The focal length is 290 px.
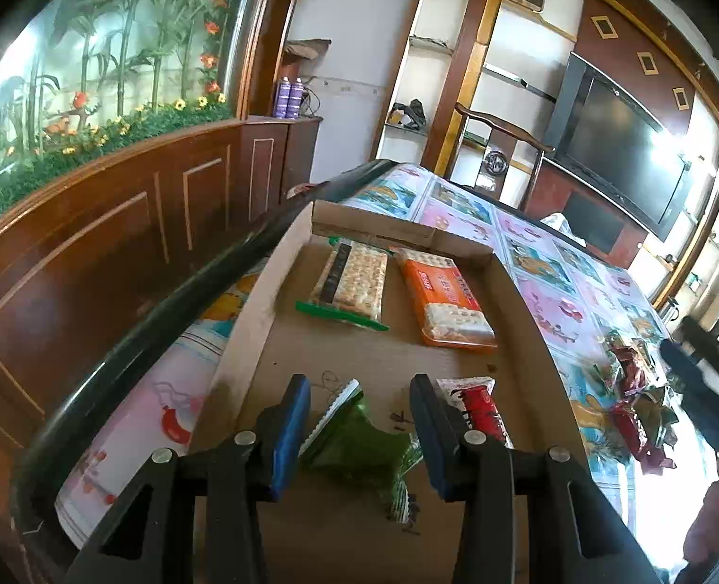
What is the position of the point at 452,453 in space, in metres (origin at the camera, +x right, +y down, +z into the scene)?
(0.027, 0.046, 0.071)

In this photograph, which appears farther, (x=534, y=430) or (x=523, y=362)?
(x=523, y=362)

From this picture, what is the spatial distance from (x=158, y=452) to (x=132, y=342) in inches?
4.80

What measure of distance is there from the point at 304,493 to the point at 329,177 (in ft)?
5.879

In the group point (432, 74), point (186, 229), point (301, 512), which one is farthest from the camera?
point (432, 74)

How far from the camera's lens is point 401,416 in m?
0.158

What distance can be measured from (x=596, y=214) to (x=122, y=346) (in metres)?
2.120

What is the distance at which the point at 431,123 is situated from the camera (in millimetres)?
1343

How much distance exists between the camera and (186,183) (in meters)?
0.886

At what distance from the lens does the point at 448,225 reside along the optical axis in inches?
16.84

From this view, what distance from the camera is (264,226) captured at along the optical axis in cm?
29.1

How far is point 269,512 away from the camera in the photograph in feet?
0.331

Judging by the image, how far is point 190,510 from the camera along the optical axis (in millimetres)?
58

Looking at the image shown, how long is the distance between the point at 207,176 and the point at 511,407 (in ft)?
4.006

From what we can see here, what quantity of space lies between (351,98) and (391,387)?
171.3 cm

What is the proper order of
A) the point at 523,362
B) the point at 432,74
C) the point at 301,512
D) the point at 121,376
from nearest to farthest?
1. the point at 301,512
2. the point at 121,376
3. the point at 523,362
4. the point at 432,74

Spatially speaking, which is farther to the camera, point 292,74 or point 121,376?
point 292,74

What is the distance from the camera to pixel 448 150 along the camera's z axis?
1.391 meters

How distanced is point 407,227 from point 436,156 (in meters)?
1.341

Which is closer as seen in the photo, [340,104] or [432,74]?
[432,74]

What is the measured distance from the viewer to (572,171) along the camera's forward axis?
1.192 metres

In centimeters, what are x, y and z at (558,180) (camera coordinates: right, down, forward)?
(116.6, -67.3, 133.2)

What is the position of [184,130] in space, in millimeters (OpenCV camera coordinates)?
(-618, -580, 776)
